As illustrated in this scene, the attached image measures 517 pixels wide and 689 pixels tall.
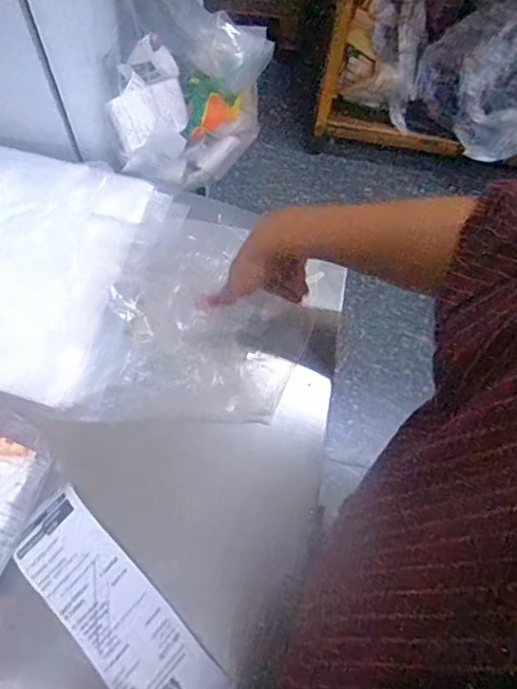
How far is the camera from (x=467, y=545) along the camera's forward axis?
0.481 meters

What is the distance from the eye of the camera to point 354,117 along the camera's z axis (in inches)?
61.92

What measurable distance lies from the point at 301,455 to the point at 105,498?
20.2 centimetres

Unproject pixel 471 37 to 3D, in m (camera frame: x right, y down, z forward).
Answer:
(0.584, -0.863, 1.469)

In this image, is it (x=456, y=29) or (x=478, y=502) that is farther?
(x=456, y=29)

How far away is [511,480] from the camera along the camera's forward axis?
1.585 feet

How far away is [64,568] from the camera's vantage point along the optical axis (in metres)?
0.526

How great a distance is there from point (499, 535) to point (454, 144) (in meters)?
1.383

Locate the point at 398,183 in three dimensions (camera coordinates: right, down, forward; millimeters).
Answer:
(428, -521, 1710)

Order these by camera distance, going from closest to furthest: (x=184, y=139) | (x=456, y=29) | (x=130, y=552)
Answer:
(x=130, y=552) < (x=184, y=139) < (x=456, y=29)

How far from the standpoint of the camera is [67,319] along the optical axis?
0.589m

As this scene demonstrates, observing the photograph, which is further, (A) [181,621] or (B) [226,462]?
(B) [226,462]

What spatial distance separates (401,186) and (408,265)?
1311 millimetres

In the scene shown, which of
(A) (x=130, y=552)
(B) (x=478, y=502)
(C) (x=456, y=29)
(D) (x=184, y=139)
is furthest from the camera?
(C) (x=456, y=29)

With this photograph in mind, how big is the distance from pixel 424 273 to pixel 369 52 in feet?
4.058

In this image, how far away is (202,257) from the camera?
25.55 inches

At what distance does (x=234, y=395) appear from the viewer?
23.60 inches

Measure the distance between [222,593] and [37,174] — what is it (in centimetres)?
50.2

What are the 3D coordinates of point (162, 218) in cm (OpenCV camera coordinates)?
(-12.4, -16.4, 66.4)

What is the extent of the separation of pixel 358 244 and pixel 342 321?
0.484ft

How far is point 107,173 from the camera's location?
65.3 centimetres

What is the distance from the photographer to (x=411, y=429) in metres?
0.512

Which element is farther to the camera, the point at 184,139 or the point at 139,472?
the point at 184,139
